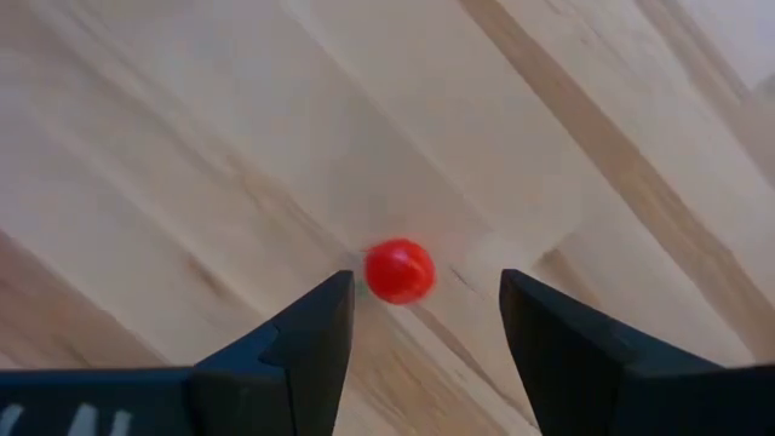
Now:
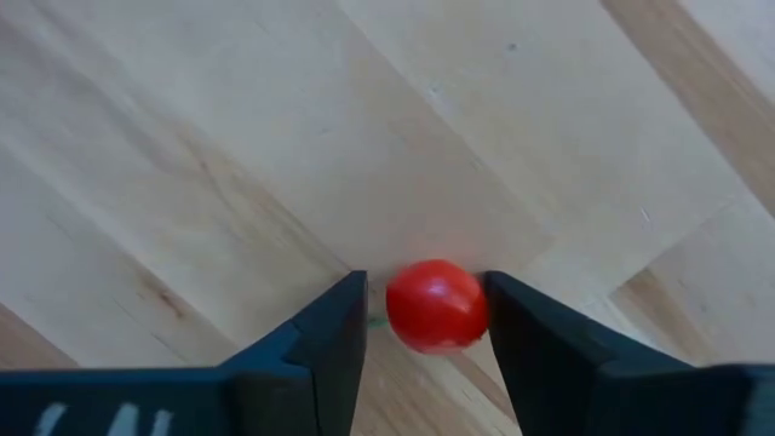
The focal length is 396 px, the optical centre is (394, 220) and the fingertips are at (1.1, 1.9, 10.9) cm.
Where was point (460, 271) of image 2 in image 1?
[418, 247]
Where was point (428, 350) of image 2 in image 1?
[395, 301]
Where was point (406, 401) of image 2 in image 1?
[390, 352]
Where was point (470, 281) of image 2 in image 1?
[425, 254]
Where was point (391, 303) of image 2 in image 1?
[368, 269]
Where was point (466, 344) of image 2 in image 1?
[422, 297]
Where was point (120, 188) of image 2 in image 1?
[178, 194]
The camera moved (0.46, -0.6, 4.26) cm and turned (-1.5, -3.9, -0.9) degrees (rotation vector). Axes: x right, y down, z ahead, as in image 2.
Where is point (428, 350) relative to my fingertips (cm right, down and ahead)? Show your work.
Same point in image 1: (395, 301)
Lens distortion: small
With the camera's turn undone = (395, 301) rotated by (1.5, 3.9, 0.9) degrees = (421, 291)
Shift in y = 291 - 350 = -59 px
Pixels from centre = 291 - 220 = 71 px
Depth = (focal length * move down - pixels from centre * move ahead) / shift = (396 * (-0.6) - 71 * 4.26) / (-59) = (-237.6 - 302.46) / (-59) = -540.06 / (-59) = 9.2 cm
Right of the camera = (x - centre x) * depth / focal length = (428 - 394) * 9.2 / 396 = 0.8 cm
Down from the camera = (y - centre y) * depth / focal length = (350 - 220) * 9.2 / 396 = 3.0 cm
Offset = (right, down, depth) - fingertips = (0.8, 3.0, 9.2) - (1.1, 1.9, 10.9) = (-0.3, 1.1, -1.7) cm
Would the fingertips close on that exact spot? yes
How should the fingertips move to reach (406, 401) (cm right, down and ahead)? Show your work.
Same point in image 1: (390, 352)
Lens distortion: small
With the camera's turn undone = (390, 352) rotated by (1.5, 3.9, 0.9) degrees = (415, 341)
Shift in y = 341 - 401 = -60 px
Pixels from centre = 341 - 220 = 121 px
Depth = (focal length * move down - pixels from centre * move ahead) / shift = (396 * (-0.6) - 121 * 4.26) / (-60) = (-237.6 - 515.46) / (-60) = -753.06 / (-60) = 12.6 cm
Right of the camera = (x - centre x) * depth / focal length = (406 - 394) * 12.6 / 396 = 0.4 cm
Down from the camera = (y - centre y) * depth / focal length = (401 - 220) * 12.6 / 396 = 5.8 cm
Offset = (right, down, depth) - fingertips = (0.4, 5.8, 12.6) - (1.1, 1.9, 10.9) = (-0.7, 3.9, 1.7) cm
Would the fingertips close on that exact spot? no
